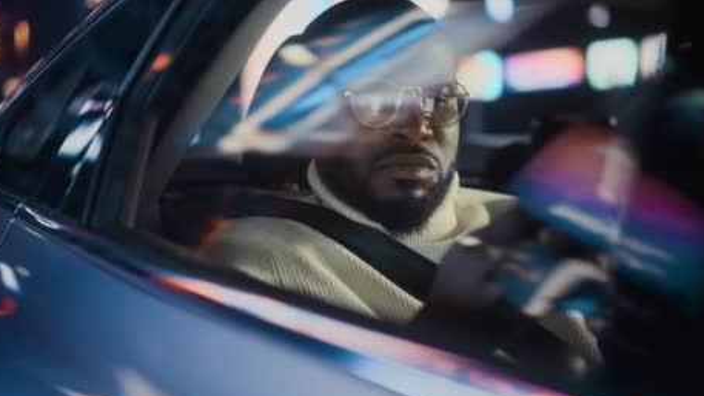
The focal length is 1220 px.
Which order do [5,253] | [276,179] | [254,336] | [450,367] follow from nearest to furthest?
1. [450,367]
2. [254,336]
3. [5,253]
4. [276,179]

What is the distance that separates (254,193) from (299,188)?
0.76ft

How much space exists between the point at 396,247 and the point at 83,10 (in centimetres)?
1337

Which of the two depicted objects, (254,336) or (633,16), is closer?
(254,336)

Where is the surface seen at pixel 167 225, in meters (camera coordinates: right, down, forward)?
(-0.35, 0.05, 2.31)

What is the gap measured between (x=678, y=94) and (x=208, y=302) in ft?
2.34

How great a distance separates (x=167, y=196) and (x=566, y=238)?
1.07m

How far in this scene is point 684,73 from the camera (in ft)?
4.31

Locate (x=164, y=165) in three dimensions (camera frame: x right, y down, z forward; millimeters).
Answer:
(-361, -62, 2348)

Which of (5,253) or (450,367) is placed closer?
(450,367)

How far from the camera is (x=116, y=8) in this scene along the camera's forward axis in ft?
7.88

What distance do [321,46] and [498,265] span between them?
0.87m

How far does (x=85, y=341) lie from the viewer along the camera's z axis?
185cm

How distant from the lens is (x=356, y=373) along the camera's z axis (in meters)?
1.36

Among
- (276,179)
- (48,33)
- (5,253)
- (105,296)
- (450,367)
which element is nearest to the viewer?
(450,367)

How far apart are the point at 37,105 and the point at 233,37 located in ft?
2.34

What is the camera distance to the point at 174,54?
7.20 ft

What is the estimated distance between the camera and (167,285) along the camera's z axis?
1797 millimetres

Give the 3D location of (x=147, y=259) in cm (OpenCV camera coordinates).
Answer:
(-32, 10, 191)

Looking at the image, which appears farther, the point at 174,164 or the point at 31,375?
the point at 174,164

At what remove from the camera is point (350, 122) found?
242 cm

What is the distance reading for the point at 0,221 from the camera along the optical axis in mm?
2458

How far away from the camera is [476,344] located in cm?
136
